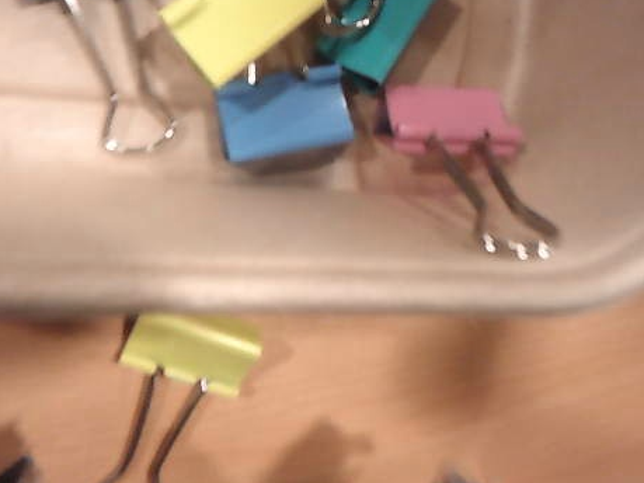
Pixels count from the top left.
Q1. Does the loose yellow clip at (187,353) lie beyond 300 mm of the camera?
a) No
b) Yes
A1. a) No

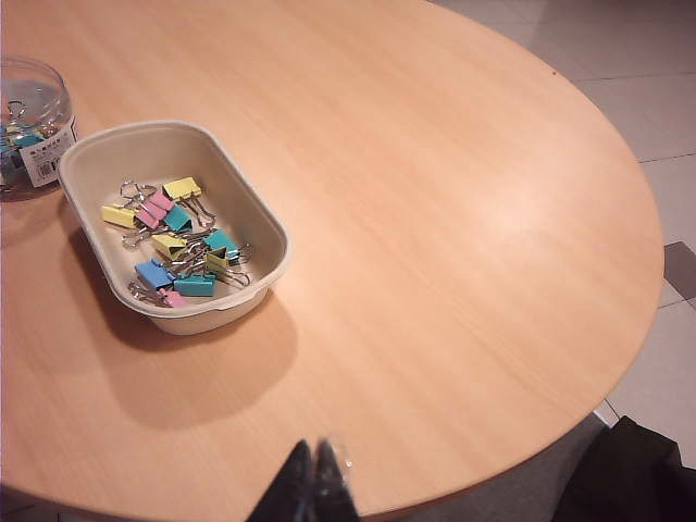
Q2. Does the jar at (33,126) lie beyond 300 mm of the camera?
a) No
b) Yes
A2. b) Yes

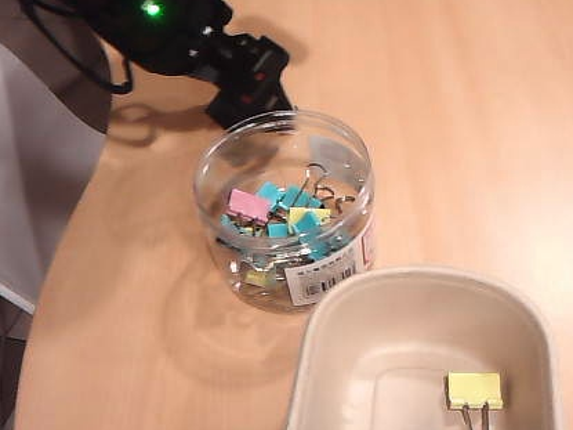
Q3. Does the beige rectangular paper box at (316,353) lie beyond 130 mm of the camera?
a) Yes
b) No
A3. a) Yes

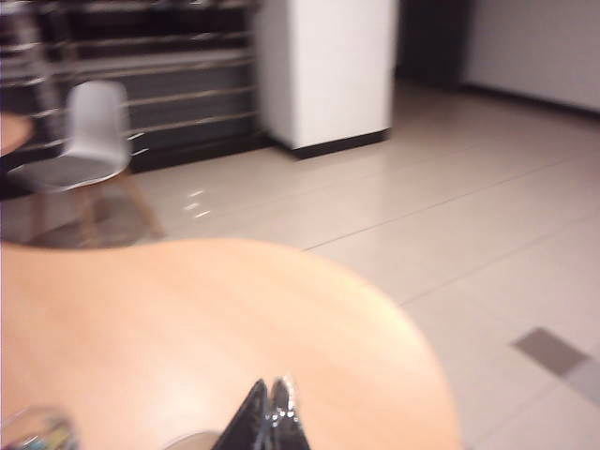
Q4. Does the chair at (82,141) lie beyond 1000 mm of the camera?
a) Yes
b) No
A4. a) Yes

